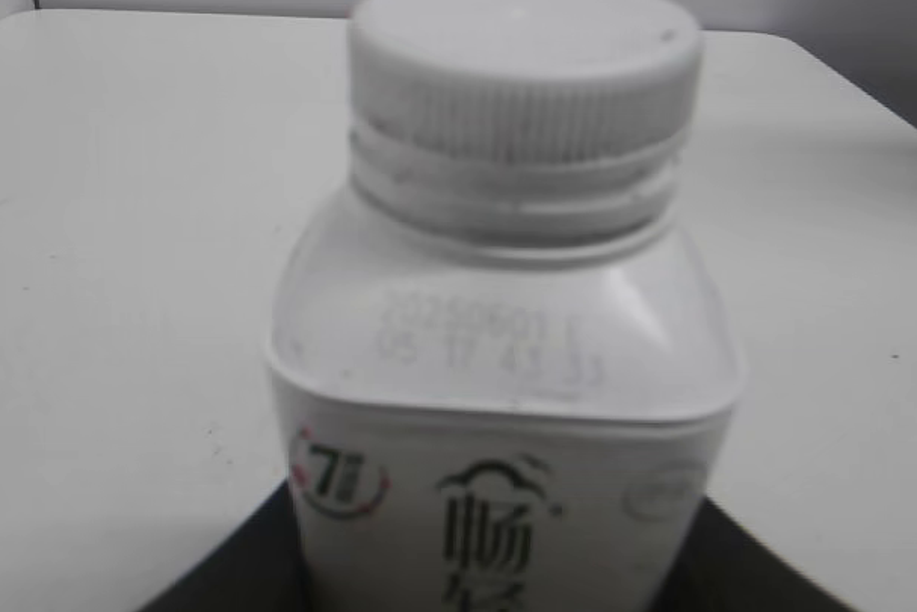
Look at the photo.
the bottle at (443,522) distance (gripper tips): 1.8 in.
